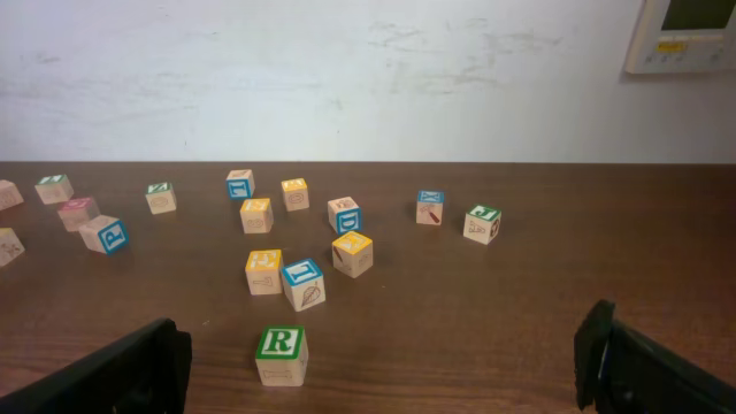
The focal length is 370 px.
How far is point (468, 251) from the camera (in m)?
0.409
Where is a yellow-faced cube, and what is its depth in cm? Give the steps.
Pixel: (351, 246)
Edges: (353, 231), (353, 276)
Size in pixels = 276 - 231 = 45 px
Actual size ≈ 4.5 cm
Depth = focal length × actual size / size in pixels = 370 × 4.5 / 45 = 37.0 cm
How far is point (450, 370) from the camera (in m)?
0.280
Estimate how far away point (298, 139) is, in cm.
62.3
